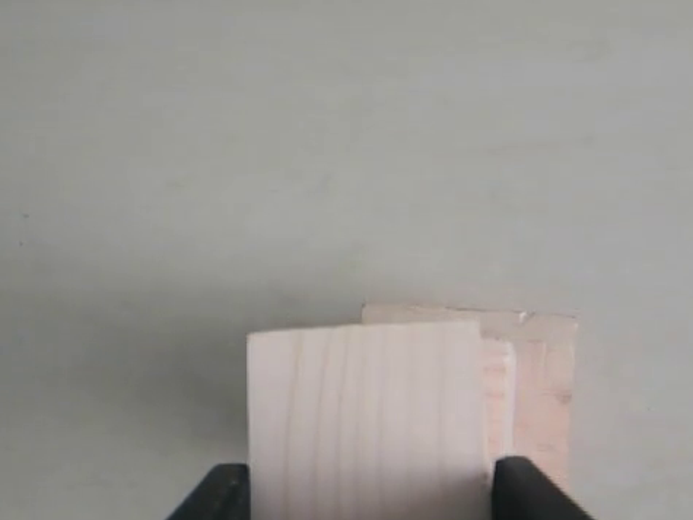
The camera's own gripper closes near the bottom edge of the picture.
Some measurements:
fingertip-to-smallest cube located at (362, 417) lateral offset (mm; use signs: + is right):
-1
